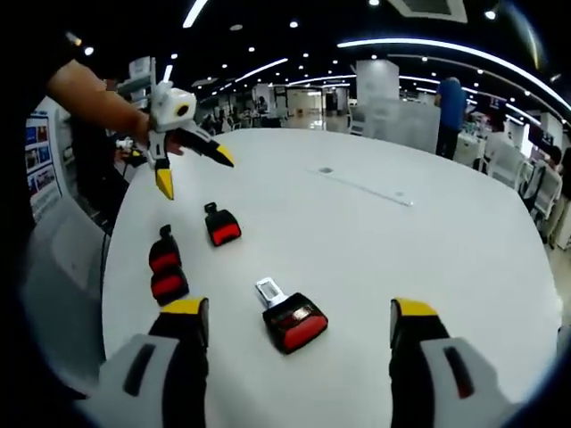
**Question:** what is distance of point 301,58 to the camera
Answer in inches. A rough figure will do.
**Answer:** 167 in.

**Question:** Is point 384,76 at a shallower depth than point 401,321?
**Answer:** No.

**Question:** How far away from the viewer does point 331,226 sit? Answer in inches. A rough figure will do.
**Answer:** 12 in.

**Question:** Please tell me the depth of point 217,151 as seen from the camera. Answer in inches. A rough figure will do.
**Answer:** 11 in.

**Question:** Measure the straight-line distance from point 427,316 to point 331,226. Answer in inches. A rough figure will do.
**Answer:** 9 in.

**Question:** Give the 3D distance separating point 305,108 and point 217,151. Answer in inches. A rough figure will do.
**Answer:** 241 in.

